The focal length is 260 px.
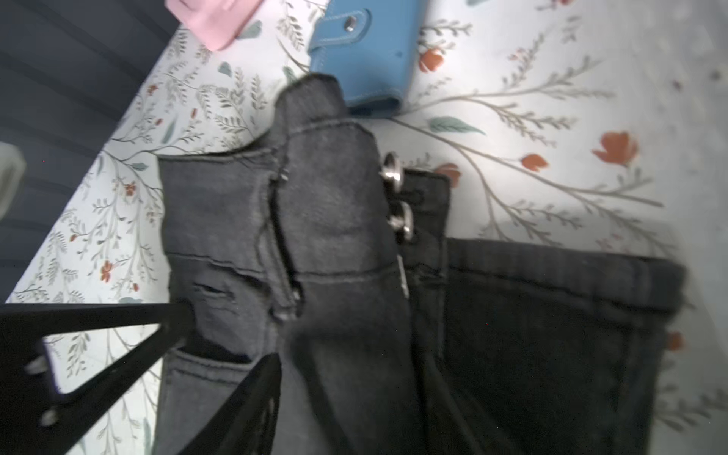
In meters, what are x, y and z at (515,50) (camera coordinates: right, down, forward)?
(0.088, -0.089, 0.139)

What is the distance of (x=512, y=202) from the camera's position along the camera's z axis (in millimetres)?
125

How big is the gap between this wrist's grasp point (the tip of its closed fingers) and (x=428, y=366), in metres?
0.026

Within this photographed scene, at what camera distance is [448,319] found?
0.107m

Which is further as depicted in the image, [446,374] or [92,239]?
[92,239]

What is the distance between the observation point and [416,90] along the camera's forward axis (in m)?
0.154

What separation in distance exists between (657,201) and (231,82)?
0.284m

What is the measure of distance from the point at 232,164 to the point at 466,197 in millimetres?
113

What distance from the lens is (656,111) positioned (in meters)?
0.110

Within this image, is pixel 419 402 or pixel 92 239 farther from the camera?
pixel 92 239

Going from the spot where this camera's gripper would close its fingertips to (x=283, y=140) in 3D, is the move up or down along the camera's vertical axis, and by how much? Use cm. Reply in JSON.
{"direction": "up", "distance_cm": 7.9}

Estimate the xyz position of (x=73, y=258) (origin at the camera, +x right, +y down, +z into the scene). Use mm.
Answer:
(-287, 33, 259)

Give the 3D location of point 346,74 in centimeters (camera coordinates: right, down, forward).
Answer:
(-0.5, -8.4, 15.3)

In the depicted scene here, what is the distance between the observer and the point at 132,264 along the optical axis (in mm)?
224

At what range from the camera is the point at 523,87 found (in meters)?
0.134

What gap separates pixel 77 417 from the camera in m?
0.112

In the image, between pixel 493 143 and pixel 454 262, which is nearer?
pixel 454 262

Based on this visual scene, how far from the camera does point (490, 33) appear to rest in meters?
0.145

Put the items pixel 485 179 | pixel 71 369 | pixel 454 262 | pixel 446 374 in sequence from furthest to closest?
pixel 71 369
pixel 485 179
pixel 454 262
pixel 446 374

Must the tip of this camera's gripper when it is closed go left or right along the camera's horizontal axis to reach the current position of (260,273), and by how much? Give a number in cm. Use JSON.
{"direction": "left", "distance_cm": 4.7}

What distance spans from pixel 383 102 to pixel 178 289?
0.162 m

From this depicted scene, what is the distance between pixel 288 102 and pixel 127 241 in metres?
0.241

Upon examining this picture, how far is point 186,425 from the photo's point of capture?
0.461 ft

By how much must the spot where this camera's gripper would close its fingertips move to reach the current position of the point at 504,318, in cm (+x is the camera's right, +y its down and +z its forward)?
(5.6, -1.7, 0.2)

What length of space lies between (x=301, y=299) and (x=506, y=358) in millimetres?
79

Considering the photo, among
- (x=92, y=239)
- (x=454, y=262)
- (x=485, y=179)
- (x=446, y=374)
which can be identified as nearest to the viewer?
(x=446, y=374)

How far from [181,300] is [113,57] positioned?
0.301 metres
